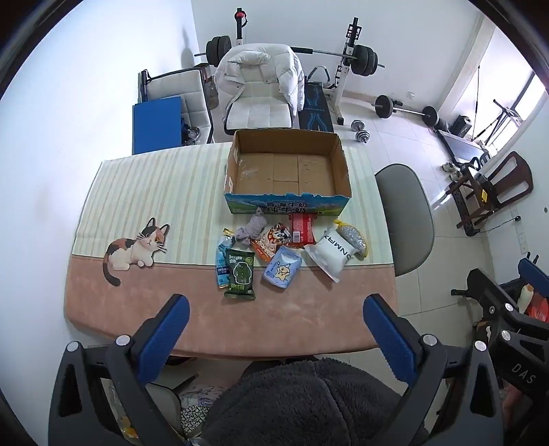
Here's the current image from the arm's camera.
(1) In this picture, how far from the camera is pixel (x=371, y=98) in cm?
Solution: I'd estimate 199.8 cm.
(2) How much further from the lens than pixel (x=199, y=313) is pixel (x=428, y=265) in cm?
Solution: It's 76.5 cm deeper.
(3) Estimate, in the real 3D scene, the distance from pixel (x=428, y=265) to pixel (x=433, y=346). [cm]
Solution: Approximately 163.2 cm.
